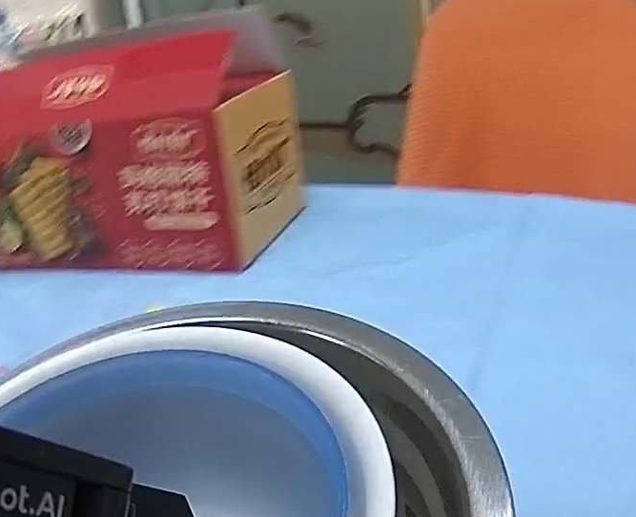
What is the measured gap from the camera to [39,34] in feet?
5.978

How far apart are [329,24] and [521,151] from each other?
0.739 m

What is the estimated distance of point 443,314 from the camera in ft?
1.203

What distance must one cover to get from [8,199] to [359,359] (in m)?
0.414

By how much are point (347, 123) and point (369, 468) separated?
1.504m

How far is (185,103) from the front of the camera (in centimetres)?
41.1

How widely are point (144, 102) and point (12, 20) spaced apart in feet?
5.649

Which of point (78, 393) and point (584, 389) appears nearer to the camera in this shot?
point (78, 393)

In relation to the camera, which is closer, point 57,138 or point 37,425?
point 37,425

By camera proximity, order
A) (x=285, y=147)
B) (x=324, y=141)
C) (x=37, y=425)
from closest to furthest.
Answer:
(x=37, y=425) < (x=285, y=147) < (x=324, y=141)

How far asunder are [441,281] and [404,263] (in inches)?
1.26

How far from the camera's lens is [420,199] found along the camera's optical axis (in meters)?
0.528

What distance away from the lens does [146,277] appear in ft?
1.500

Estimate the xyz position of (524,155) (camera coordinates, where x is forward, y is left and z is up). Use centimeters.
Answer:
(89.4, -26.5, 14.0)

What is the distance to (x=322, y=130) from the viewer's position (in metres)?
1.606

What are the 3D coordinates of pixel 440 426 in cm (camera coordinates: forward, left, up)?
(12.1, -2.2, -2.9)

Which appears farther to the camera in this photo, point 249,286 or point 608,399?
point 249,286

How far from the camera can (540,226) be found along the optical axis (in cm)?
45.8

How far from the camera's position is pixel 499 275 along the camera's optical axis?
399 mm

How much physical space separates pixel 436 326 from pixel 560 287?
0.082 metres

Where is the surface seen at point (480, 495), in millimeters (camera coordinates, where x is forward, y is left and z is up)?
(106, -26, -37)

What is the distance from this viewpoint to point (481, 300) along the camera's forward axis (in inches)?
14.72

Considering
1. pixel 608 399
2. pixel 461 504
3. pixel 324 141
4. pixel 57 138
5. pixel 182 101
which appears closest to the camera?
pixel 461 504
